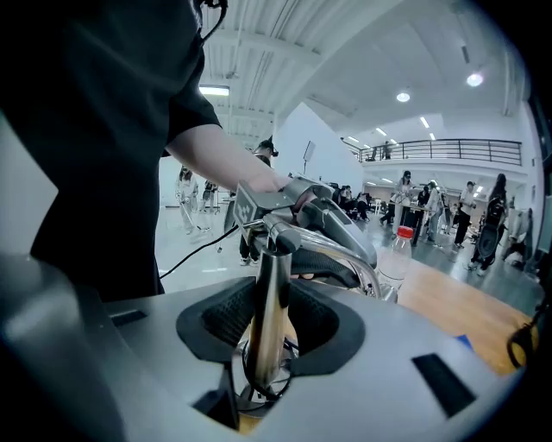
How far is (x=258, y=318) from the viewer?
0.312ft

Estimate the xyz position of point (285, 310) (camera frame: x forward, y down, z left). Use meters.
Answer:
(0.094, 0.075, -0.009)

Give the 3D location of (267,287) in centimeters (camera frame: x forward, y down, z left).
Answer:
(9.0, 5.0, 0.6)

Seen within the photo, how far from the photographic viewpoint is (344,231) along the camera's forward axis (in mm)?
156

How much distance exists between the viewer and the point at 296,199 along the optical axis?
0.179 meters

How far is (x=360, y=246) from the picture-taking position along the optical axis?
0.462 feet

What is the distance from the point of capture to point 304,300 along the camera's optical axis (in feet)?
0.253

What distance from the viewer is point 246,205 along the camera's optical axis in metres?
0.168

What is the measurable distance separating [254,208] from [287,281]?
0.094 m

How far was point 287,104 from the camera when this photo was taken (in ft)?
6.609

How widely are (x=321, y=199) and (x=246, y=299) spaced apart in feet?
0.563

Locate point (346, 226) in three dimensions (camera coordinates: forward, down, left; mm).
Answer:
(161, 10, -95)

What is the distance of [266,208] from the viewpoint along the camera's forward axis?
0.153 m

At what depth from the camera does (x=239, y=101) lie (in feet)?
7.254
